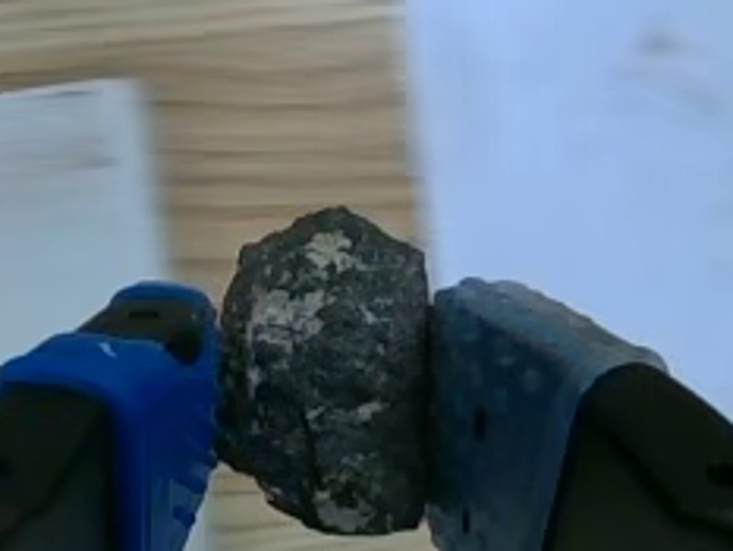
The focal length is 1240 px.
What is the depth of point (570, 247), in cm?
20.1
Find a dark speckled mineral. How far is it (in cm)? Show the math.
Pixel: (325, 303)
Opposite edges: (324, 212), (324, 530)
Apparent size = 530 - 212 = 318 px
Actual size ~ 3.4 cm
Depth = focal length * actual size / apparent size = 1240 * 3.4 / 318 = 13.3 cm
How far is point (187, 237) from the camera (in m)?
0.199
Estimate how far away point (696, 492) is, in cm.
9.6
